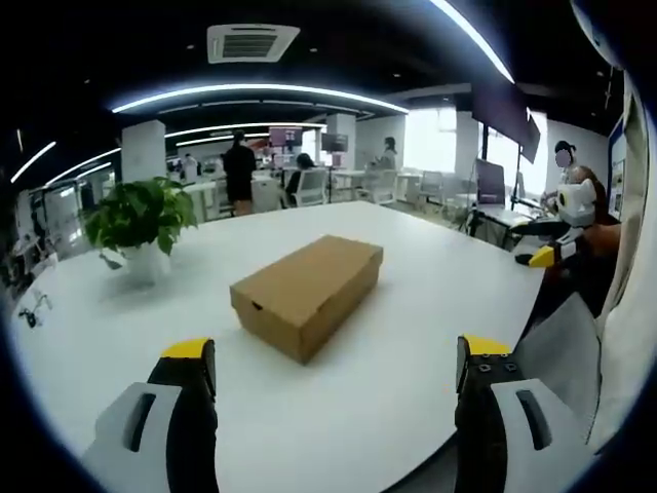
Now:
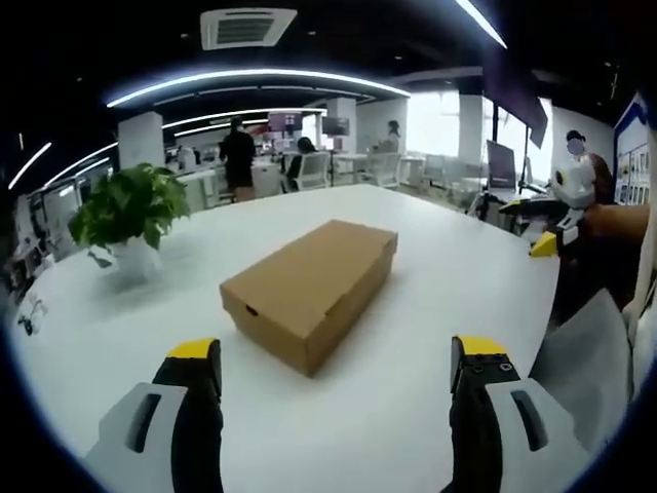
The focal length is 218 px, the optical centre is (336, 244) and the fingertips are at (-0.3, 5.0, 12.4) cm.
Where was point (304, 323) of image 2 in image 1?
[300, 315]
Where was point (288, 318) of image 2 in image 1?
[287, 312]
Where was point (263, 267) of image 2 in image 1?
[266, 273]
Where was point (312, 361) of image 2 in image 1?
[306, 351]
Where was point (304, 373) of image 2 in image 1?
[298, 361]
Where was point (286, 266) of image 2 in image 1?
[286, 273]
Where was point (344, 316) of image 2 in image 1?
[333, 315]
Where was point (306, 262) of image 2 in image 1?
[302, 270]
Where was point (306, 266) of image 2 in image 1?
[302, 273]
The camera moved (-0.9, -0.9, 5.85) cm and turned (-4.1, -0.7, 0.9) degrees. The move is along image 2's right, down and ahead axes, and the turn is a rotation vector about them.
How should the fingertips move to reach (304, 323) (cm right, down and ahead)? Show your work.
Match in image 1: (300, 315)
Lens distortion: small
With the camera's turn undone = (300, 315) rotated by (4.1, 0.7, -0.9) degrees = (304, 299)
Shift in y = 299 - 323 = -24 px
Pixels from centre = 299 - 244 = 55 px
Depth = (focal length * move down - pixels from centre * move ahead) / shift = (218 * (-0.9) - 55 * 5.85) / (-24) = (-196.2 - 321.75) / (-24) = -517.95 / (-24) = 21.6 cm
Right of the camera ≈ -3.4 cm
Down from the camera ≈ 8.2 cm
From the fingertips = (right, down, depth) - fingertips = (-3.4, 8.2, 21.6) - (-0.3, 5.0, 12.4) = (-3.1, 3.2, 9.2) cm
Between the fingers? no
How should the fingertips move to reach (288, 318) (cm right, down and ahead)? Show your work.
Match in image 1: (287, 312)
Lens distortion: small
With the camera's turn undone = (287, 312) rotated by (4.1, 0.7, -0.9) degrees = (292, 296)
Shift in y = 296 - 318 = -22 px
Pixels from centre = 296 - 244 = 52 px
Depth = (focal length * move down - pixels from centre * move ahead) / shift = (218 * (-0.9) - 52 * 5.85) / (-22) = (-196.2 - 304.2) / (-22) = -500.4 / (-22) = 22.7 cm
Right of the camera ≈ -5.3 cm
Down from the camera ≈ 8.2 cm
From the fingertips = (right, down, depth) - fingertips = (-5.3, 8.2, 22.7) - (-0.3, 5.0, 12.4) = (-5.0, 3.2, 10.3) cm
Between the fingers? no
